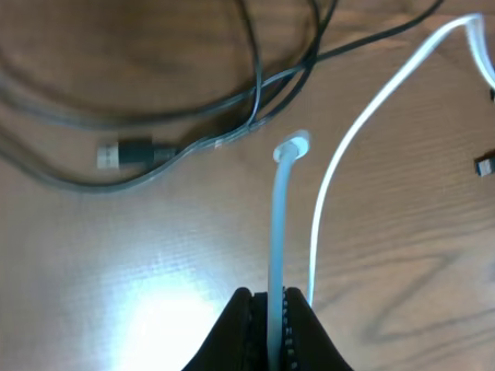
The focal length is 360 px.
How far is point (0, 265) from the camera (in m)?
0.208
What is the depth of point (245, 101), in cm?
24.4
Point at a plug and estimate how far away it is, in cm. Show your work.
Pixel: (130, 152)
Endpoints: (98, 155), (177, 150)
Apparent span = √((177 − 98)² + (155 − 150)²) = 79 px
Real span ≈ 4.8 cm
Distance from the camera = focal length × real span ÷ apparent span = 360 × 4.8 ÷ 79 = 21.9 cm
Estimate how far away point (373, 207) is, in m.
0.282
